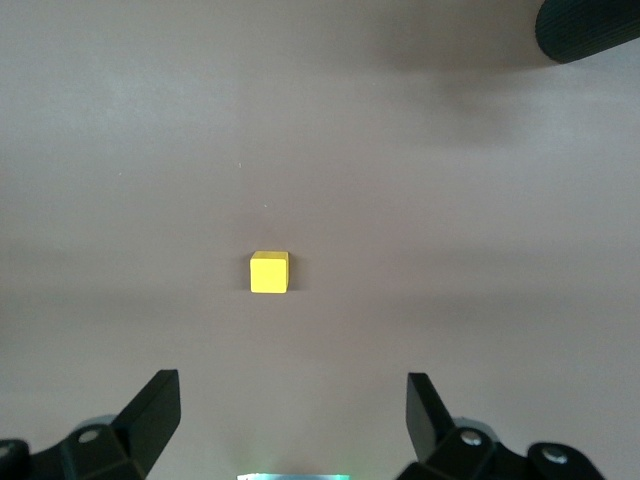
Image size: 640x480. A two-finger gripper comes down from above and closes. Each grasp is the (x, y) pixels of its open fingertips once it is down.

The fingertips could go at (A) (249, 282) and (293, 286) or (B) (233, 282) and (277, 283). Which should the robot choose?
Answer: A

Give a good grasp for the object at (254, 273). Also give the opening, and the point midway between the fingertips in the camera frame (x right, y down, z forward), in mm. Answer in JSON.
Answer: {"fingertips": [[247, 269], [295, 269]], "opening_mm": 71, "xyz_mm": [-75, 41, 567]}

